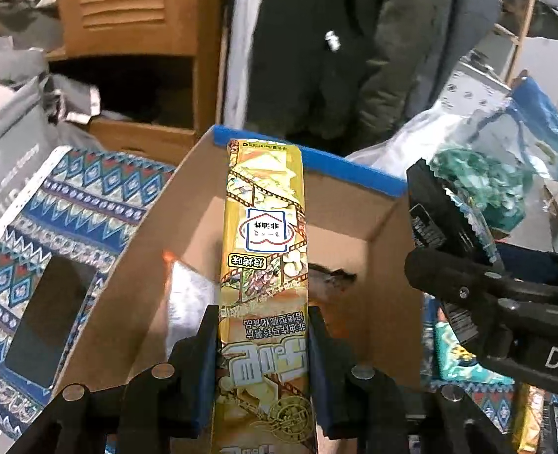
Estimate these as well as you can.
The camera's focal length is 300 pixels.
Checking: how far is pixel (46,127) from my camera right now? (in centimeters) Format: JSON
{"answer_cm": 38.4}
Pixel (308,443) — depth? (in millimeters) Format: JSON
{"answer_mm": 83}
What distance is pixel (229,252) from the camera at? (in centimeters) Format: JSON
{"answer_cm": 12.0}
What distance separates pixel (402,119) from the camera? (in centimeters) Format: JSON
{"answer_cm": 52.2}
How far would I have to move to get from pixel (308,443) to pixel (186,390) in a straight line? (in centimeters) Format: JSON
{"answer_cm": 4.8}
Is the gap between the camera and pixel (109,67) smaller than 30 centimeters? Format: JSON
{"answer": false}
